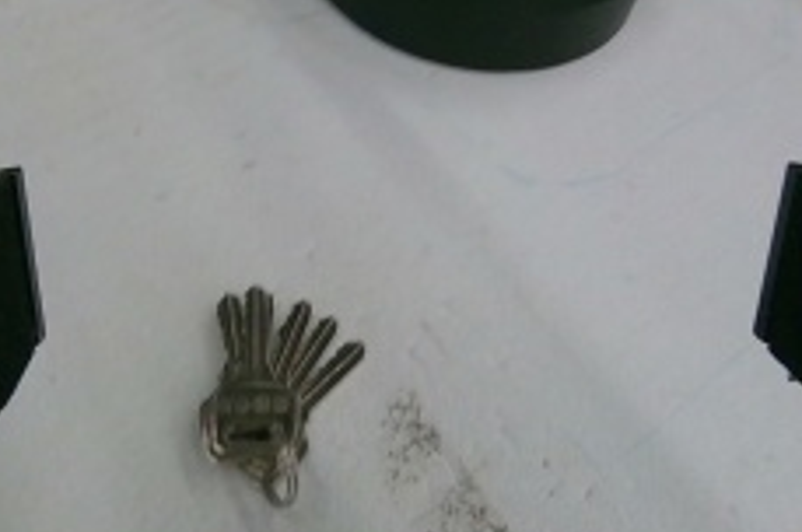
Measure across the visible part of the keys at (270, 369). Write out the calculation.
True size ≈ 5.3 cm
Edges: (227, 461), (303, 303)
Apparent size = sqrt((303 - 227)^2 + (461 - 303)^2) = 175 px
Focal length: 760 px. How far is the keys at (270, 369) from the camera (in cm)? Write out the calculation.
Distance = focal length * true size / apparent size = 760 * 5.3 / 175 = 23.0 cm
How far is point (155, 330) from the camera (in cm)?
23.6
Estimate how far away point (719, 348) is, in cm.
24.2
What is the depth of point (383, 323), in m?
0.241
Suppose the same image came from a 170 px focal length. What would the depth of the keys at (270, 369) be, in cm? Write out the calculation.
Distance = focal length * true size / apparent size = 170 * 5.3 / 175 = 5.1 cm
